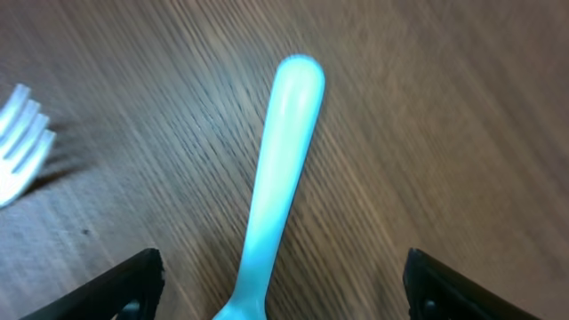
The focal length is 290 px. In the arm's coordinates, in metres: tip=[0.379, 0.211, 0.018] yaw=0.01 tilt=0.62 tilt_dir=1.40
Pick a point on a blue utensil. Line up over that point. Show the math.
Blue utensil: at (297, 92)
Spot straight below the gripper: (274, 250)
Gap right in the picture ≈ 0.009 m
Gap up in the picture ≈ 0.067 m
Picture right, in the arm's axes = (cos(yaw), sin(yaw)) = (cos(0.01), sin(0.01)) = (1.000, 0.010)
Picture up, in the arm's axes = (-sin(yaw), cos(yaw)) = (-0.010, 1.000)
Move = gap right × picture right + gap up × picture up = 0.009 × (1.000, 0.010) + 0.067 × (-0.010, 1.000) = (0.008, 0.067) m
New position = tip + move = (0.379, 0.211) + (0.008, 0.067) = (0.387, 0.278) m
Length of the move = √(0.008² + 0.067²) = 0.067 m
Already lined up (within 0.02 m)? 0.067 ≥ 0.02, so no
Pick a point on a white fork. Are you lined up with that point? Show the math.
White fork: at (27, 139)
Spot straight below the gripper: (274, 250)
Gap right in the picture ≈ -0.101 m
Gap up in the picture ≈ 0.044 m
Picture right, in the arm's axes = (cos(yaw), sin(yaw)) = (cos(0.01), sin(0.01)) = (1.000, 0.010)
Picture up, in the arm's axes = (-sin(yaw), cos(yaw)) = (-0.010, 1.000)
Move = gap right × picture right + gap up × picture up = -0.101 × (1.000, 0.010) + 0.044 × (-0.010, 1.000) = (-0.101, 0.043) m
New position = tip + move = (0.379, 0.211) + (-0.101, 0.043) = (0.278, 0.254) m
Length of the move = √((-0.101)² + 0.043²) = 0.110 m
Lined up (within 0.02 m)? 0.110 ≥ 0.02, so no
